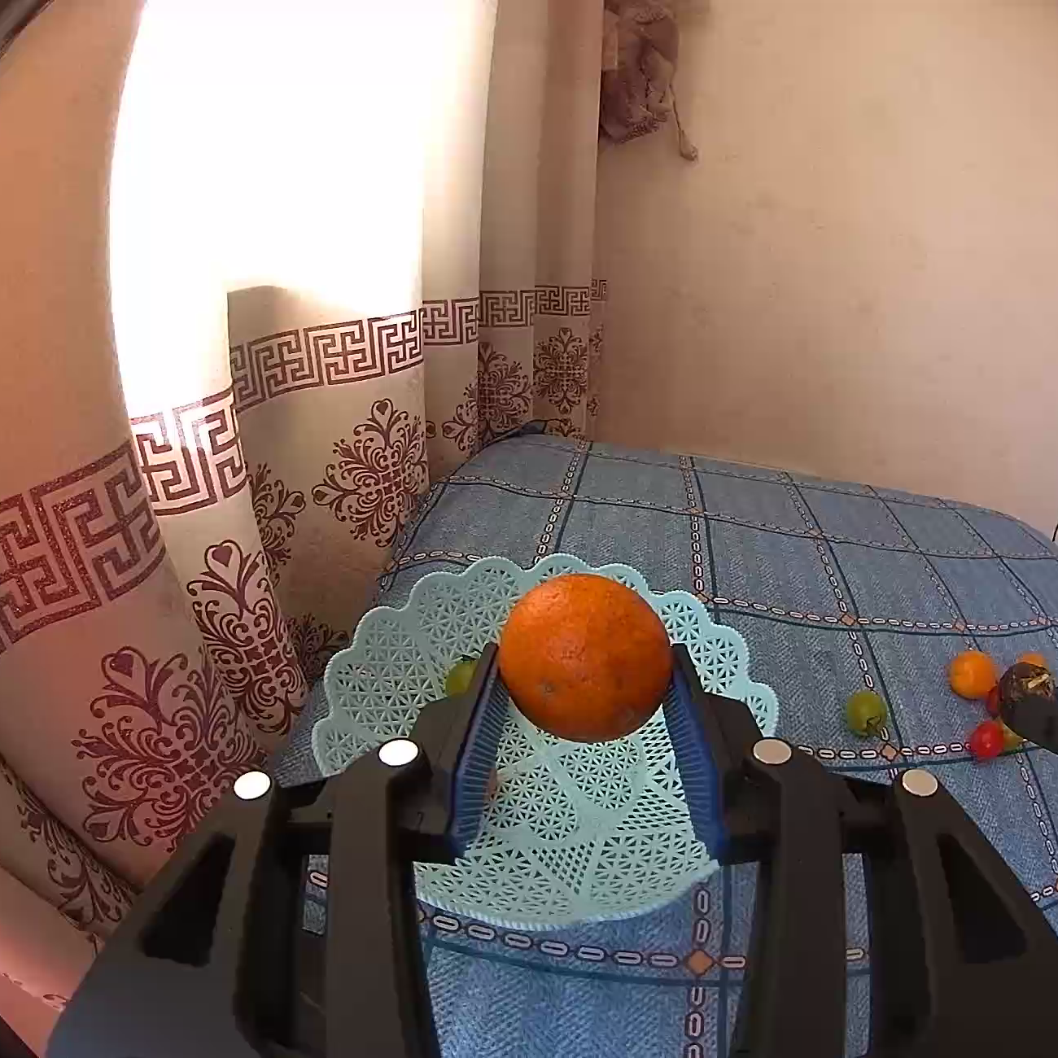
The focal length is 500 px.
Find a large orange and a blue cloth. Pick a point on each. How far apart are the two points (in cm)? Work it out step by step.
Large orange: pixel (584, 659), depth ≈ 9.7 cm
Blue cloth: pixel (846, 589), depth ≈ 39.5 cm
Difference across the image ≈ 23.3 cm
Depth difference = 39.5 − 9.7 = 29.8 cm
Straight-line distance = √(difference across the image² + depth difference²) = √(23.3² + 29.8²) = 37.8 cm
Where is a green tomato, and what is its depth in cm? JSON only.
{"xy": [864, 710], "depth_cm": 26.2}
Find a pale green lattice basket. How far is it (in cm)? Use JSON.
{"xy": [584, 832], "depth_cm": 21.3}
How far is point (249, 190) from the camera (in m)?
0.233
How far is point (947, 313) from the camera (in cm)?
91.3
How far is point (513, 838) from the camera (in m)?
0.207
